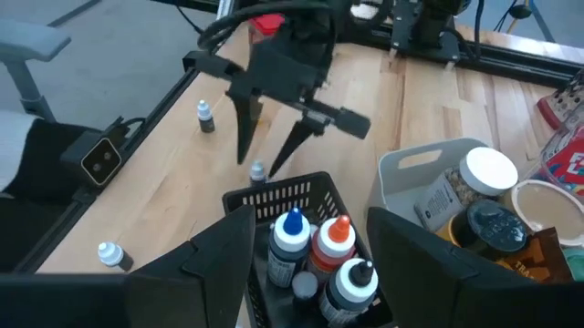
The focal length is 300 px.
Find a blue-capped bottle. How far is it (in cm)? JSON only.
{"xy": [288, 245], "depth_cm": 22.3}
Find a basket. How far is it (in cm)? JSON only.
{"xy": [307, 191], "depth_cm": 31.9}
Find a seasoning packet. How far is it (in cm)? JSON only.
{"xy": [538, 262], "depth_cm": 20.8}
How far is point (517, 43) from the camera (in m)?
0.608
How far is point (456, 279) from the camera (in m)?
0.058
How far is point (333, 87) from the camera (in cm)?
48.7
